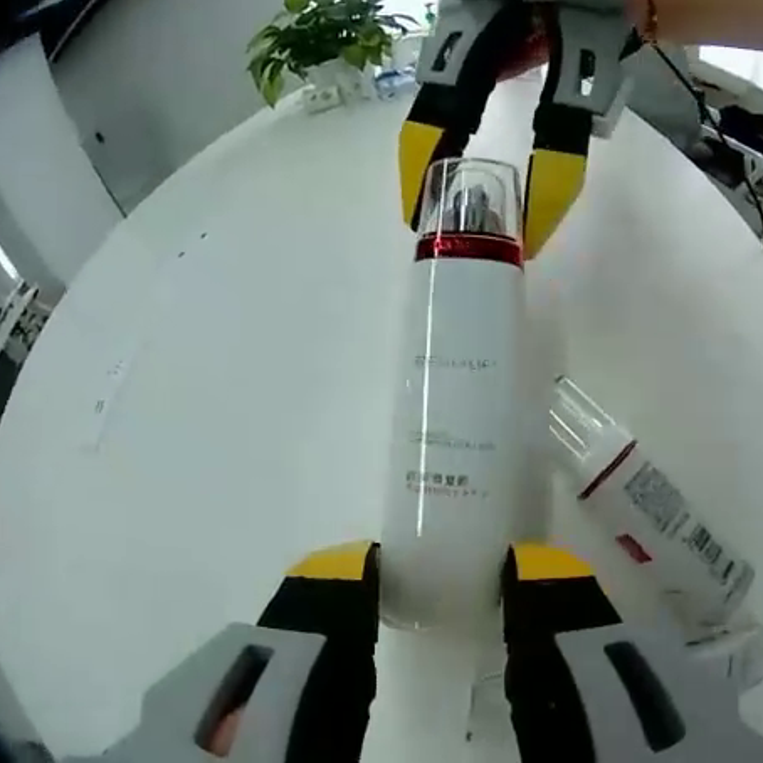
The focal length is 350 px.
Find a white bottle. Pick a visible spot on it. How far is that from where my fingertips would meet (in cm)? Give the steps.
Where the fingertips would meet: pixel (423, 516), depth ≈ 12.4 cm
White bottle: pixel (451, 494), depth ≈ 9.5 cm
Ahead = object depth - fingertip depth = 9.5 - 12.4 = -2.9 cm
Right of the fingertips ≈ 0.8 cm
Down from the fingertips ≈ -1.8 cm
Distance = √(ahead² + right² + down²) = √((-2.9)² + 0.8² + (-1.8)²) = 3.5 cm
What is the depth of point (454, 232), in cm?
11.2
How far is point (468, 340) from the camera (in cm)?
10.3
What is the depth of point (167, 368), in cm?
22.4
